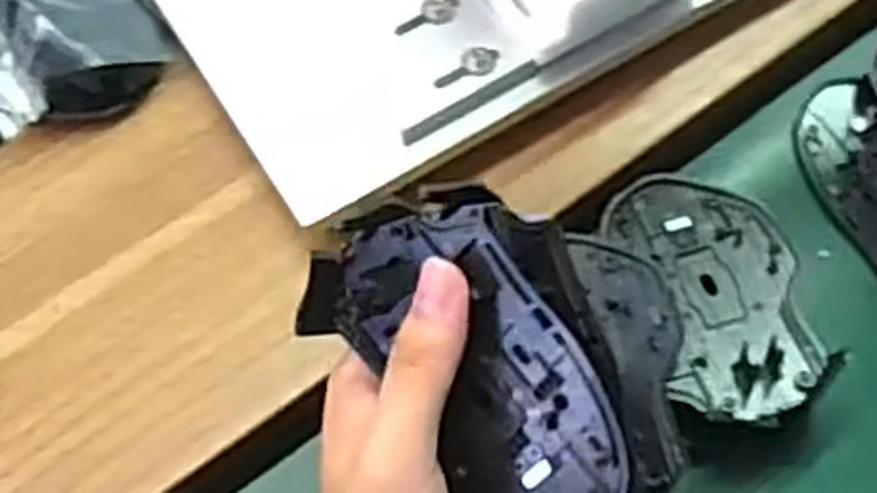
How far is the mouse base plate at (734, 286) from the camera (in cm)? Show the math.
Opposite edges: (663, 174), (773, 429)
True size ≈ 10.9 cm
Size in the image = √((773 − 663)² + (429 − 174)²) = 278 px
Focal length ≈ 1120 px
Depth = focal length × true size / size in the image = 1120 × 10.9 / 278 = 43.9 cm
